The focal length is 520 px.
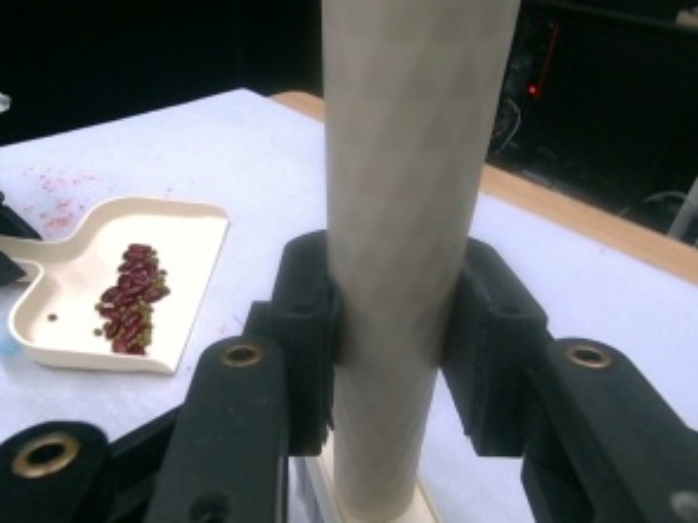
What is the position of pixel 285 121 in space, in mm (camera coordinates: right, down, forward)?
(-78, -171, 627)

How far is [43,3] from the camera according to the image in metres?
1.076

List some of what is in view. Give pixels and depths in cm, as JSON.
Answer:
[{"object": "beans", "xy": [131, 299], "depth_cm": 35.1}, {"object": "dustpan", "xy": [185, 244], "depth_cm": 41.0}]

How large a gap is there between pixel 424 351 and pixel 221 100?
25.52 inches

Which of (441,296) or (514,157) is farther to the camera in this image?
(514,157)

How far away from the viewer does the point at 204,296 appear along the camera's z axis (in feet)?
1.186

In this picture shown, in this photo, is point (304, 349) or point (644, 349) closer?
point (304, 349)

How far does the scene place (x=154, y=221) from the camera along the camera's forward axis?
1.417 feet

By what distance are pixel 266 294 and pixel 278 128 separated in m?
0.303

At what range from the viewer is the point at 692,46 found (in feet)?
3.150

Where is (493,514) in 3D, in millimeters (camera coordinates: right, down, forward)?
(68, 120, 243)

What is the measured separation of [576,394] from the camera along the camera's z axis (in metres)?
0.063

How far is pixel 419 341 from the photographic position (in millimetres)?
90

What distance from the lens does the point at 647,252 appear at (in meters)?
0.476

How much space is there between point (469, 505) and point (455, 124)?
0.229 metres

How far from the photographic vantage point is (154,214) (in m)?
0.434

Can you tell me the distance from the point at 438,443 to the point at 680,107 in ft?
5.317

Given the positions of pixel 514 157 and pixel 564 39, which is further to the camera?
pixel 514 157
